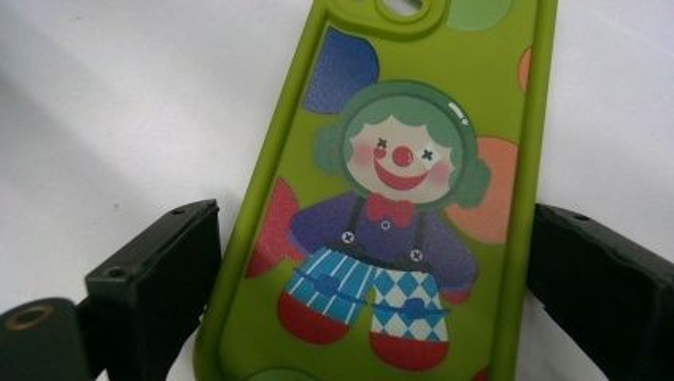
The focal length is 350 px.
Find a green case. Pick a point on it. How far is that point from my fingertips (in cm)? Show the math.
Where the fingertips would meet: at (364, 210), depth ~ 11.2 cm
Green case: at (367, 291), depth ~ 8.7 cm
Ahead = object depth - fingertip depth = 8.7 - 11.2 = -2.5 cm
Right of the fingertips ~ -0.1 cm
Down from the fingertips ~ 1.9 cm
Straight-line distance = sqrt(ahead**2 + right**2 + down**2) = sqrt((-2.5)**2 + (-0.1)**2 + 1.9**2) = 3.1 cm
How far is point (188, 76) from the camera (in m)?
0.117
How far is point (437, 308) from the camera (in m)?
0.085
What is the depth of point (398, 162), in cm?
9.6
